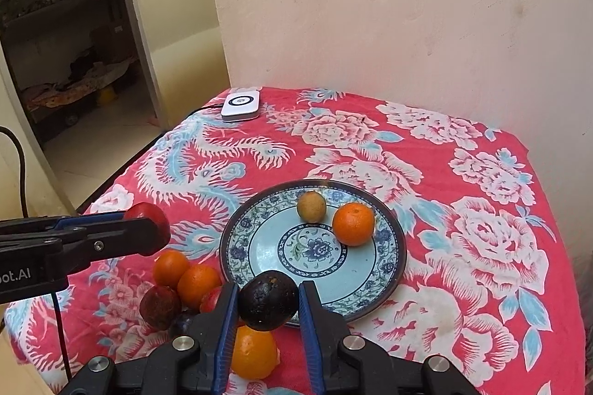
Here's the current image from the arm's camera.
Input: What's the actual width across the small yellow-green fruit at 311,207 (millimetres)?
Output: 26mm.
Input: Which is further off, the orange tangerine or the dark purple round fruit at 268,301?
Output: The orange tangerine.
